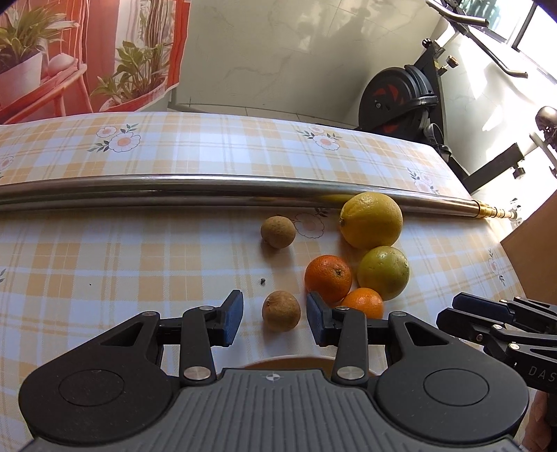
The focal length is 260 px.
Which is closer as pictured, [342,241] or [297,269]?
[297,269]

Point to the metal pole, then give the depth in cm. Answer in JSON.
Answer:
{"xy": [173, 191], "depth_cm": 20.5}

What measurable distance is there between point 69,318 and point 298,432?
18.3cm

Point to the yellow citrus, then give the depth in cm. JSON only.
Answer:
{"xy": [370, 219], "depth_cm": 21.5}

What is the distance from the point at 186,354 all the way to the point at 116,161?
9.71 inches

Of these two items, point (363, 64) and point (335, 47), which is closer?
point (335, 47)

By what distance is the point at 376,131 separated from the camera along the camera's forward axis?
44.98 inches

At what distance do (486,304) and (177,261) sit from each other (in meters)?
0.26

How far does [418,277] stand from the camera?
0.818 ft

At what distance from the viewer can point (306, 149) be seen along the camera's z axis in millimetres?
328

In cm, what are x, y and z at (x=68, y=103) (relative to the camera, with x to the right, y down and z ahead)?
(-53.1, -34.2, 44.9)

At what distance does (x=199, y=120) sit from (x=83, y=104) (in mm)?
519

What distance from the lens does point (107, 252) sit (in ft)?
0.58

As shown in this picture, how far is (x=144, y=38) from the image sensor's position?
586 millimetres

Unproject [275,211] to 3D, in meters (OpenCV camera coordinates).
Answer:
(0.002, -0.023, 0.247)

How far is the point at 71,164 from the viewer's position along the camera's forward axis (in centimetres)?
21.5

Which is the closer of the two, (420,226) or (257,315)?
(257,315)

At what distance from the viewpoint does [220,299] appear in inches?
7.31

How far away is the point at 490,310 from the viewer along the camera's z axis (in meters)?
0.15
